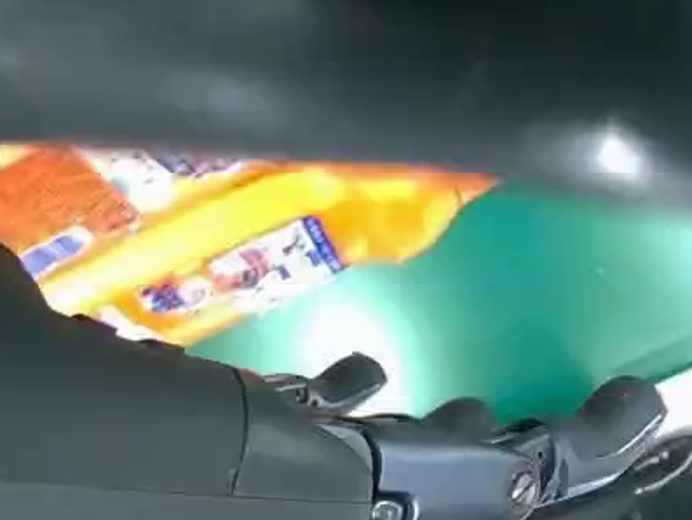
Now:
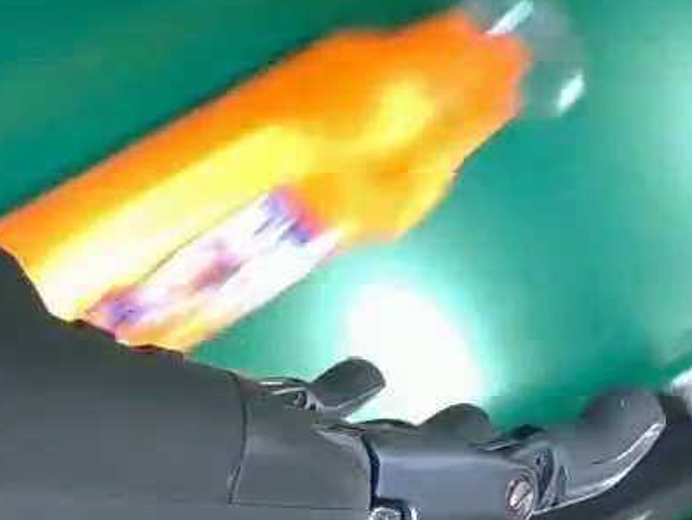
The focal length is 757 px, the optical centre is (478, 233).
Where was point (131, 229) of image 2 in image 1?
[182, 237]
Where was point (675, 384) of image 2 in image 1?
hidden
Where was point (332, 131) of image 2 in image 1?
[360, 175]
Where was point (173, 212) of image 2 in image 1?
[219, 226]
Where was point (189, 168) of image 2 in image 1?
[237, 192]
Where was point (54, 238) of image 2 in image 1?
[115, 237]
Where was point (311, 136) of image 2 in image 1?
[342, 178]
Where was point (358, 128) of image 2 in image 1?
[381, 175]
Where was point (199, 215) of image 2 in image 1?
[240, 231]
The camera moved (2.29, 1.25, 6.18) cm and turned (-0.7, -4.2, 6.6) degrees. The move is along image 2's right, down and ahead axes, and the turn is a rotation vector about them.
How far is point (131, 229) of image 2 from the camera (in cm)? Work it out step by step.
Match in image 1: (182, 237)
Lens distortion: small
Without the rotation = (182, 237) rotated by (0.7, 4.2, -6.6) degrees = (246, 258)
Parallax in x = 246 - 131 = 115 px
Pixels from centre = 246 - 478 = -232 px
Depth = (focal length · move right - pixels from centre · move ahead) / parallax = (757 · 2.29 - (-232) · 6.18) / 115 = (1733.53 - (-1433.76)) / 115 = 3167.29 / 115 = 27.5 cm
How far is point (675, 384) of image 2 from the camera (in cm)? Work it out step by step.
Match in image 1: hidden, so can't triangulate
Depth by eye ≈ 81.1 cm
